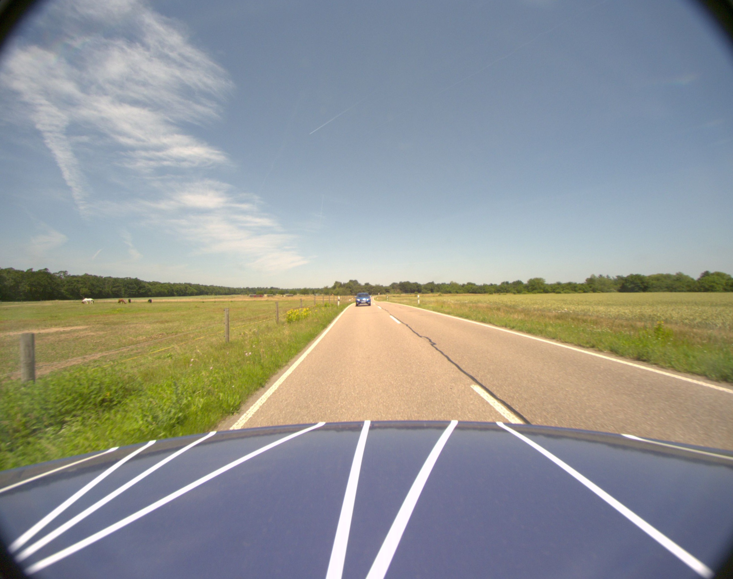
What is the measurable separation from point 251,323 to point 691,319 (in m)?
22.4

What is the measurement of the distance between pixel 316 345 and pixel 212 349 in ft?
13.3

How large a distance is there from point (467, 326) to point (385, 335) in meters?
4.00

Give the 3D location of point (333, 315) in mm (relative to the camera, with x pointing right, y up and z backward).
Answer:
(-2270, -1515, -16796)

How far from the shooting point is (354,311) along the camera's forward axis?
72.7 feet

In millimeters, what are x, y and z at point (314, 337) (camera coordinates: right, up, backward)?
(-1894, -1594, -9154)

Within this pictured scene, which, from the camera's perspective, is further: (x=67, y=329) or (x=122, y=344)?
(x=67, y=329)

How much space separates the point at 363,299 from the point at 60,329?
23.5m

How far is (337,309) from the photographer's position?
21459 millimetres

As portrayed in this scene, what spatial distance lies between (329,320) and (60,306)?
76.2 m

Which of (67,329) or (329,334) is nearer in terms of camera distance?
(329,334)

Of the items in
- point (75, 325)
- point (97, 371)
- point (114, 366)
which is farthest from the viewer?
point (75, 325)

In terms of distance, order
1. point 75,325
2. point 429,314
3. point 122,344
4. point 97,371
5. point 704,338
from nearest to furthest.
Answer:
point 97,371, point 704,338, point 122,344, point 429,314, point 75,325

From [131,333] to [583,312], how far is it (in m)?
26.6

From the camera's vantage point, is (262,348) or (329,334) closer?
(262,348)

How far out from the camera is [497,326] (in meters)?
10.0

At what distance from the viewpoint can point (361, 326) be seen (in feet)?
39.6

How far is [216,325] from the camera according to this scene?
58.3 ft

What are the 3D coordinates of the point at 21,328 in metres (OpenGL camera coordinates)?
(-25.31, -2.66, -18.80)

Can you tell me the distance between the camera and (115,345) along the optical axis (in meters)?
11.8

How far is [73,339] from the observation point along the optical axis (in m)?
13.8

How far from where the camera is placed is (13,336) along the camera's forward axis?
49.3 ft

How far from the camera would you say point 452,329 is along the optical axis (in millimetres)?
10358
